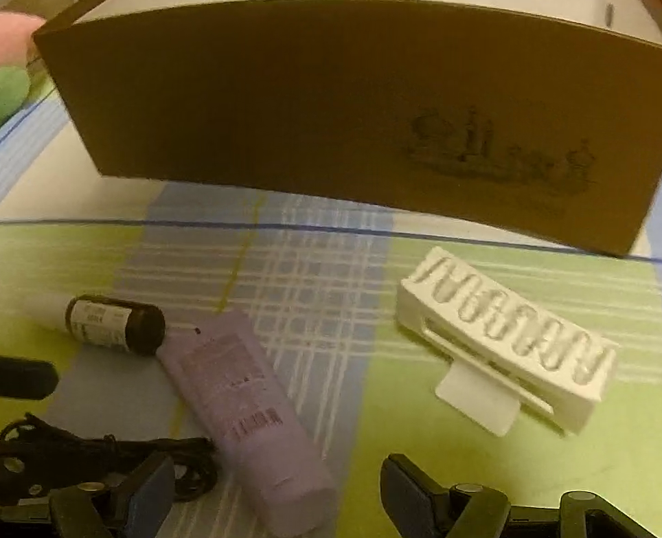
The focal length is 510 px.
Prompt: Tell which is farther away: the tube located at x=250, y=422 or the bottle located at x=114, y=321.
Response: bottle

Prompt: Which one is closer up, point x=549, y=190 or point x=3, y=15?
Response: point x=549, y=190

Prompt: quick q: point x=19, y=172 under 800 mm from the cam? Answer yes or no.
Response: Yes.

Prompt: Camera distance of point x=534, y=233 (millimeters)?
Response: 257

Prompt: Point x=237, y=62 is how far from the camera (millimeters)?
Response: 232

